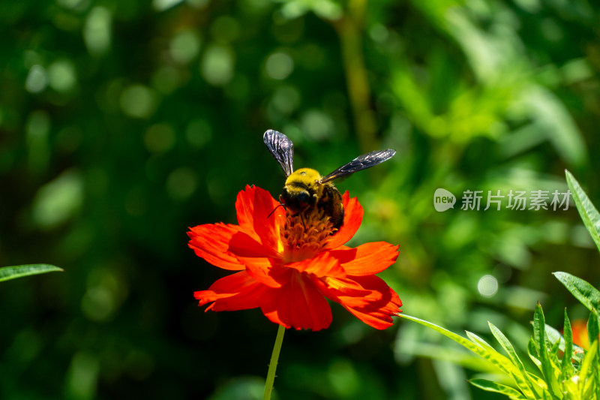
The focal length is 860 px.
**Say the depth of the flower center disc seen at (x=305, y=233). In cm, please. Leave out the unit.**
24.5

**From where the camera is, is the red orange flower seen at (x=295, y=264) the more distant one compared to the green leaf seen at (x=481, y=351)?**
Yes.

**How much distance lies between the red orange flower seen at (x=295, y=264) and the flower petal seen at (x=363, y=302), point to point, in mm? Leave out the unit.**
19

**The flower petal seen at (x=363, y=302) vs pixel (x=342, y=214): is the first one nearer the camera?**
Yes.

